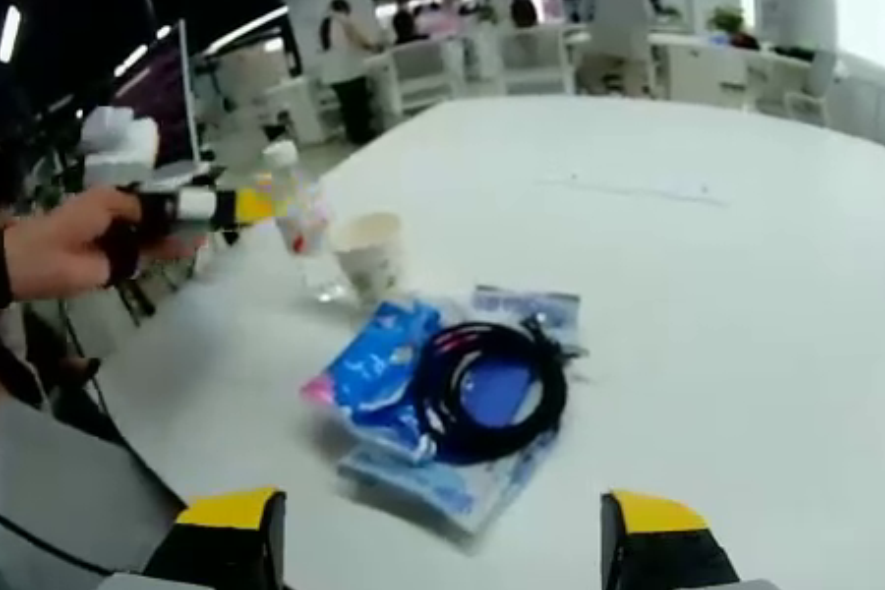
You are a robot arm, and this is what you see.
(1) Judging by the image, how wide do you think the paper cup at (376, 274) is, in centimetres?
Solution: 6.0
